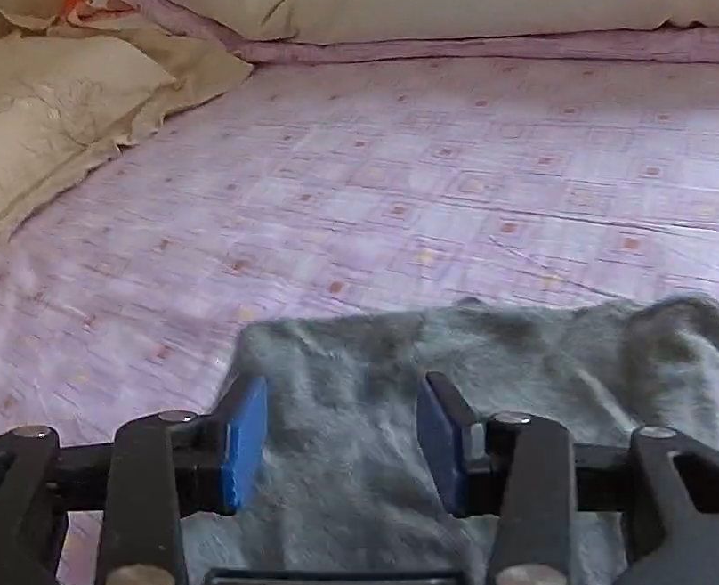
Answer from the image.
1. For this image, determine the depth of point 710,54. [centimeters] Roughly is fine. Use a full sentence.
Relative to the camera, point 710,54 sits at a depth of 54 centimeters.
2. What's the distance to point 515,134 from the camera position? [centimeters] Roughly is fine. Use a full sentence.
The camera is separated from point 515,134 by 52 centimeters.
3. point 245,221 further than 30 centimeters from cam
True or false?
True.
